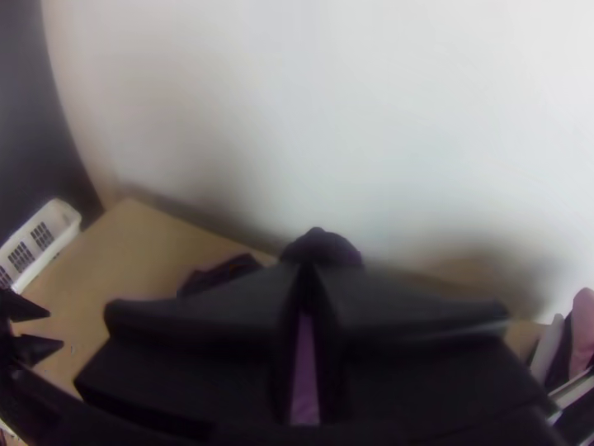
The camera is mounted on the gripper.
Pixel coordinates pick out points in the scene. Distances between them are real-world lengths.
distance pixel (176,258) to pixel (449,289): 593 mm
pixel (449,289) depth value: 558 mm
excess range of pixel (135,92) relative to pixel (531,307): 138 mm
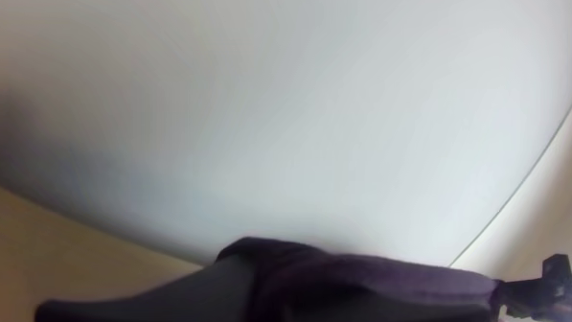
distance pixel (36,80) to pixel (331,51): 464 mm
pixel (457,232) depth value: 1009 mm
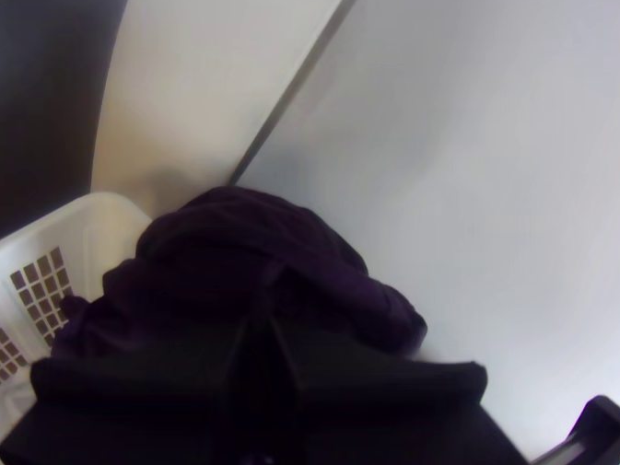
distance pixel (289,143) to pixel (387,179): 187 mm
pixel (76,237) depth value: 322 mm
